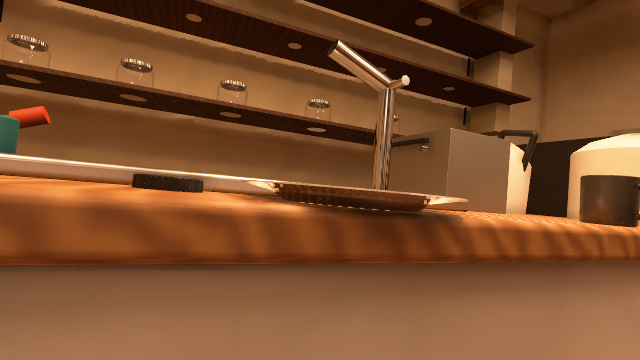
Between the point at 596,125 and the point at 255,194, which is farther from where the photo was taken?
the point at 596,125

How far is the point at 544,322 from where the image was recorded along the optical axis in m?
0.468

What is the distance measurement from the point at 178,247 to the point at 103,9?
2.237m

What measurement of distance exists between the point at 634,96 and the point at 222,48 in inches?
133.57

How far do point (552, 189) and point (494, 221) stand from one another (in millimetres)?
1554

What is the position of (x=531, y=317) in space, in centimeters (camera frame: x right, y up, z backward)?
(27.8, -18.1, -45.6)

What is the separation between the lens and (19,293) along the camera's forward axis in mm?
232

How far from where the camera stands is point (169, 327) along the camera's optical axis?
271 millimetres

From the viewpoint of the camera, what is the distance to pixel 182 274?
27.5 cm

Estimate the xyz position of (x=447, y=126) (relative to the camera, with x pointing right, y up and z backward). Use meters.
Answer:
(1.147, 0.481, -3.125)

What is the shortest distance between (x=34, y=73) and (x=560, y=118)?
4.166 meters

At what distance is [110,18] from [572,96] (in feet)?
12.968

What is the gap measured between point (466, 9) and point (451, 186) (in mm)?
2935

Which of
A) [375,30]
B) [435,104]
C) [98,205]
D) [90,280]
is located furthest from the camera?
[435,104]

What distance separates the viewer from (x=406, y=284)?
36.9cm

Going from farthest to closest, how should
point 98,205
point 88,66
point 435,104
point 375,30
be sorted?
point 435,104 > point 375,30 > point 88,66 > point 98,205

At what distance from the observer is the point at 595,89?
10.615ft

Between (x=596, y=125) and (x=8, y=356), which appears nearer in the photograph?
(x=8, y=356)

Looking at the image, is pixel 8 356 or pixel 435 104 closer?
pixel 8 356

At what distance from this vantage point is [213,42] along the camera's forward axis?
2263 mm

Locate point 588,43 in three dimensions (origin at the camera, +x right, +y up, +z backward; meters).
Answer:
(2.571, 1.307, -3.328)

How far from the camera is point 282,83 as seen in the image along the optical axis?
246.4 cm

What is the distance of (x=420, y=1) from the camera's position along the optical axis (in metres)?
2.360
